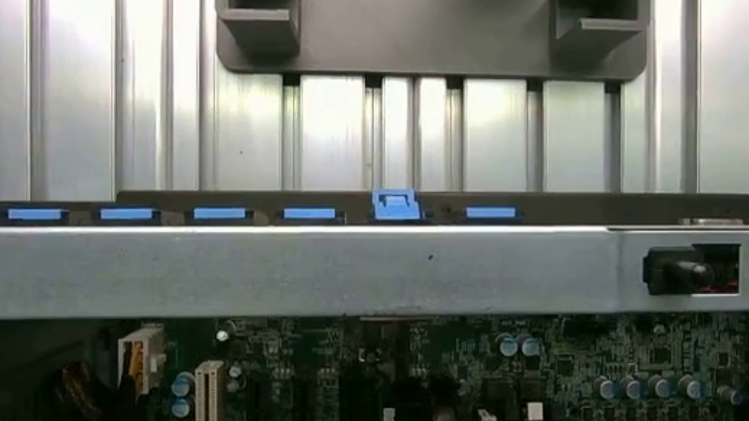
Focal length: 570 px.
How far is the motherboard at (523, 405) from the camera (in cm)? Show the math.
Actual size ≈ 27.2 cm
Edge pixels: (144, 414), (743, 401)
Apparent size = √((743 − 144)² + (414 − 401)²) = 599 px
Depth = focal length × actual size ÷ apparent size = 570 × 27.2 ÷ 599 = 25.9 cm
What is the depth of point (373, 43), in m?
0.276
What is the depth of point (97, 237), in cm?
10.3
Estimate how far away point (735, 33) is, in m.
0.289
